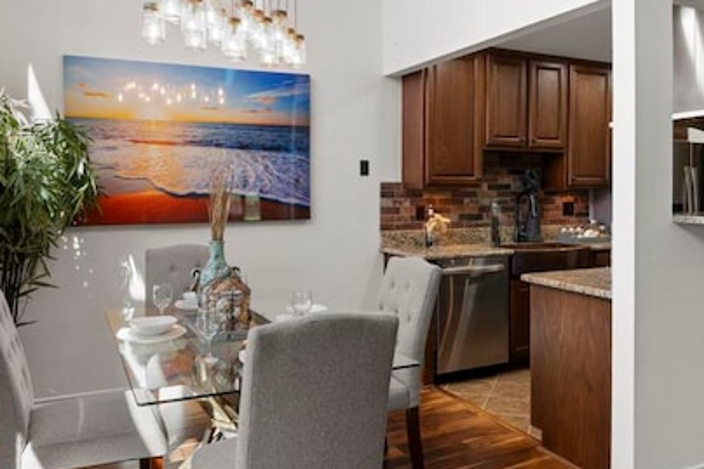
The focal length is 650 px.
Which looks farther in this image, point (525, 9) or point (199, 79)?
point (199, 79)

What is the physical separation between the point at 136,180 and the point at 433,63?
1.95 m

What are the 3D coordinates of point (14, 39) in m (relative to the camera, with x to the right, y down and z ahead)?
(-1.86, -1.08, 3.73)

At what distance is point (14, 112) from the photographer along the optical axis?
3.62m

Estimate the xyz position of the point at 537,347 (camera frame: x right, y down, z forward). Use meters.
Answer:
(0.95, 0.58, 3.29)

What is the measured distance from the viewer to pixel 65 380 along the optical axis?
393 cm

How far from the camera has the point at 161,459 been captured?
7.81ft

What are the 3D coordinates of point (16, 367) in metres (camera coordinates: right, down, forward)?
(-1.13, 0.45, 2.34)

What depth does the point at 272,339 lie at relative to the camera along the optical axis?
165 cm

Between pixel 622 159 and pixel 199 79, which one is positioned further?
pixel 199 79

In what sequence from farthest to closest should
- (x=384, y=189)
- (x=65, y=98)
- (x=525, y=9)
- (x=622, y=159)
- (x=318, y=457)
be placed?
(x=384, y=189) → (x=65, y=98) → (x=525, y=9) → (x=622, y=159) → (x=318, y=457)

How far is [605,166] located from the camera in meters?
5.29

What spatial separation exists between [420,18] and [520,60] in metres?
1.09

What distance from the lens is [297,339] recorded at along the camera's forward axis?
5.50 feet

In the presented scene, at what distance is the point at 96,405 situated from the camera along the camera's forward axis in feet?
8.40

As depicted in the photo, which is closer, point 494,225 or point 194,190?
point 194,190

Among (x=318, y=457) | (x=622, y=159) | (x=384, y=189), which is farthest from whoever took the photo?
(x=384, y=189)

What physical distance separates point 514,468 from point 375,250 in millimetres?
2001

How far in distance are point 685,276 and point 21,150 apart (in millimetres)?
3209

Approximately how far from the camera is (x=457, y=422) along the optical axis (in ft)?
12.0

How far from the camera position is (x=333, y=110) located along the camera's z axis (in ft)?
14.7

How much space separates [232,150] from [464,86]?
169 centimetres

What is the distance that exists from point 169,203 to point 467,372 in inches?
88.8
